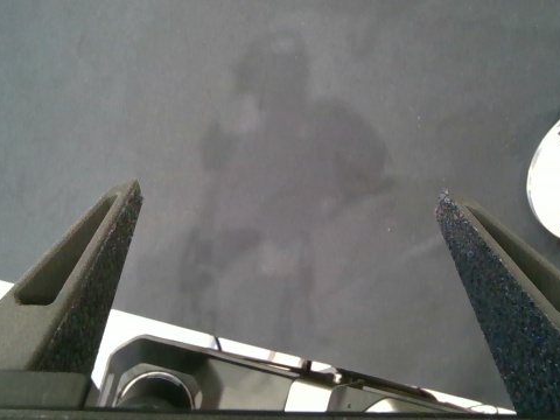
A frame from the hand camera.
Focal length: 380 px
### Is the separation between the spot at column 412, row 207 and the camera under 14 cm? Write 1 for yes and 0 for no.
0

